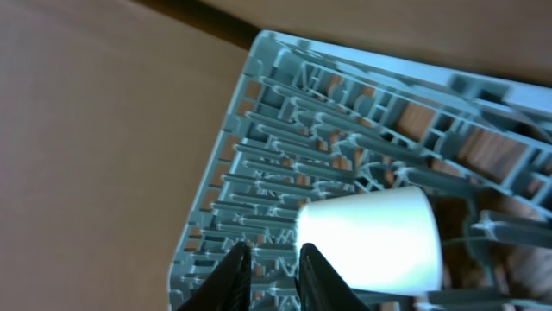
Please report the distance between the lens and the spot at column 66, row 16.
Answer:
37.3 cm.
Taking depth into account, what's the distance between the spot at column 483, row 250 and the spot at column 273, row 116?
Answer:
34.2 cm.
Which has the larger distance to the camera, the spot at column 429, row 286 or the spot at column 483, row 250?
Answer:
The spot at column 483, row 250.
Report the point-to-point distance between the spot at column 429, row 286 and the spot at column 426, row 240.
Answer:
2.8 cm.
